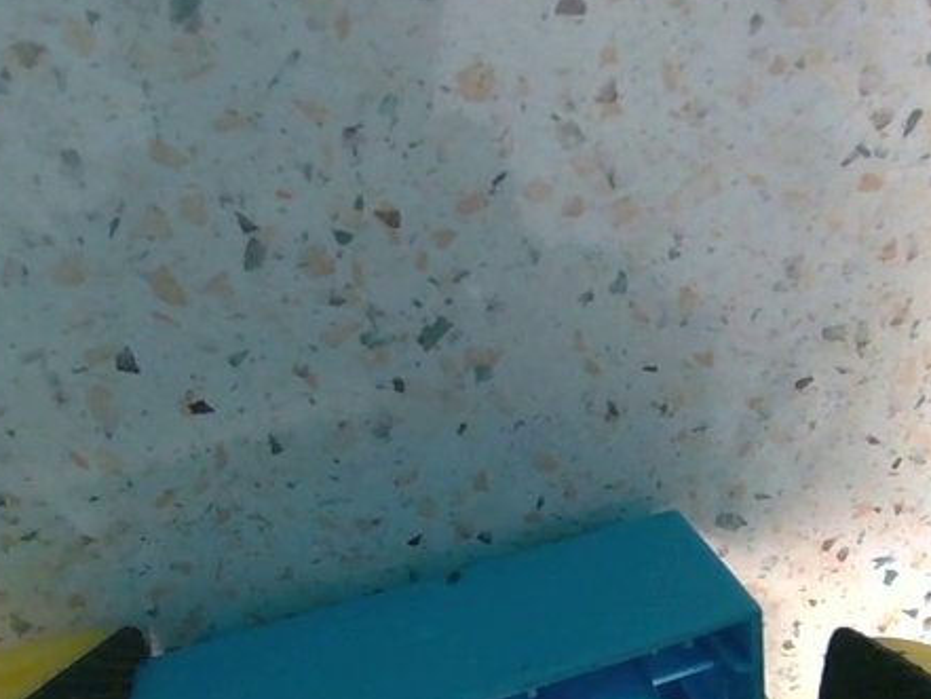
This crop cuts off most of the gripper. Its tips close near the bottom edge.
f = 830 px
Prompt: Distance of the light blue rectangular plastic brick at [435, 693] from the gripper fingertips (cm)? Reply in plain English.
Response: The distance separating the light blue rectangular plastic brick at [435, 693] from the fingertips is 1.5 cm.

